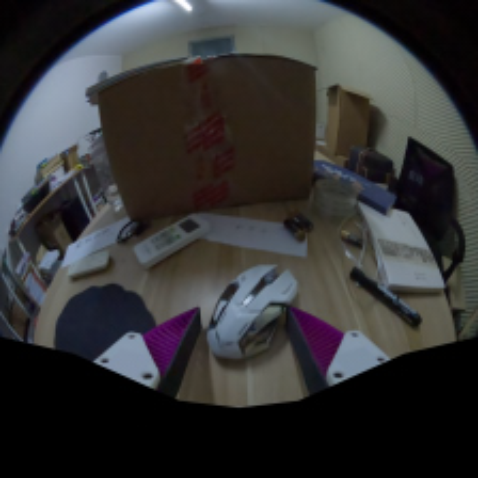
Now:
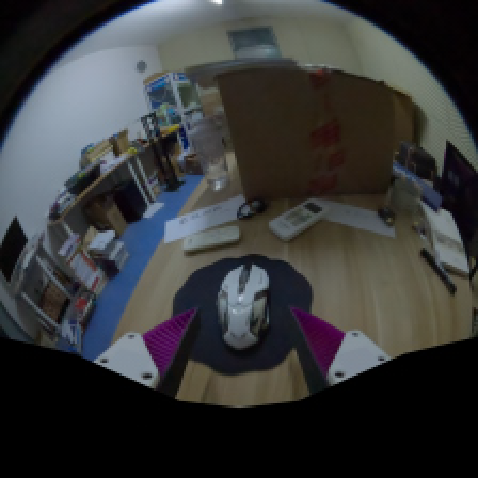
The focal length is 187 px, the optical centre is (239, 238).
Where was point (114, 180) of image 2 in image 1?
[62, 197]
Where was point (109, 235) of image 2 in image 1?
[54, 255]
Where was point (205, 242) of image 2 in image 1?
[82, 268]
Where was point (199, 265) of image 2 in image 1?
[73, 293]
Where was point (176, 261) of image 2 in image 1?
[63, 286]
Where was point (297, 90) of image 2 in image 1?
[170, 88]
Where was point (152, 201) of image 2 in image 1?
hidden
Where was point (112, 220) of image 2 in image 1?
[58, 239]
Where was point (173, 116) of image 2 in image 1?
hidden
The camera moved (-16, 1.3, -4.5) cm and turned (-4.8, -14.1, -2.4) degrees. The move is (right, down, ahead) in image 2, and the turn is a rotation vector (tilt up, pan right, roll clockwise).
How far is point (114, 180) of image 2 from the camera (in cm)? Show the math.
Same point in image 1: (62, 197)
Lens distortion: too large to triangulate
Depth by eye ≈ 198.8 cm
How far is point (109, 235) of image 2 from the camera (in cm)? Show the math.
Same point in image 1: (54, 255)
Lens distortion: too large to triangulate
Depth by eye ≈ 129.4 cm
